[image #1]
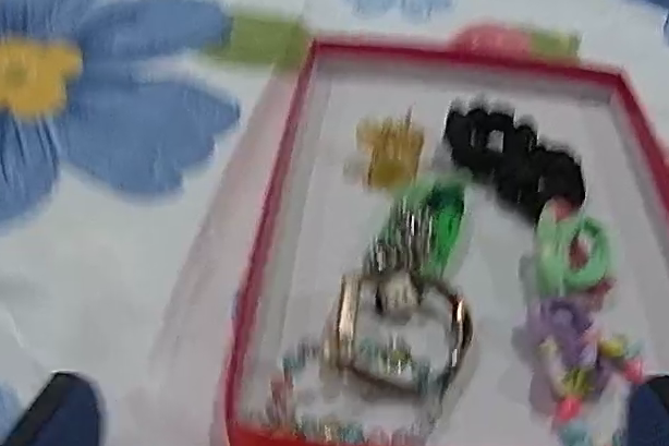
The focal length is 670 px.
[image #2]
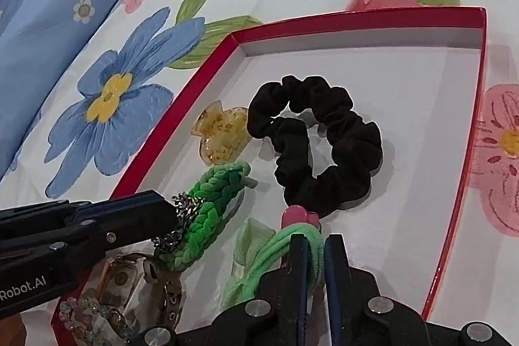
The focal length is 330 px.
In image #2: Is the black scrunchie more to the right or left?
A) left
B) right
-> B
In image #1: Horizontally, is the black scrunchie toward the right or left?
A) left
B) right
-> B
